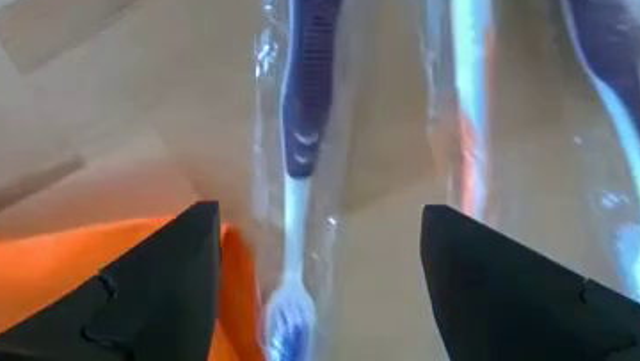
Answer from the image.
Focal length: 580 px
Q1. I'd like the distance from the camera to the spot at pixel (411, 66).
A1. roughly 0.142 m

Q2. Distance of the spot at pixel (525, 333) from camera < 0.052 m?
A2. no

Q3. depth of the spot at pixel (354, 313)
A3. roughly 0.174 m

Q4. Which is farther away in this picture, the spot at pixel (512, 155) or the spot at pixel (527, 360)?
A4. the spot at pixel (512, 155)

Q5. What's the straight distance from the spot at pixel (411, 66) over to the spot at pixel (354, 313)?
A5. roughly 0.075 m

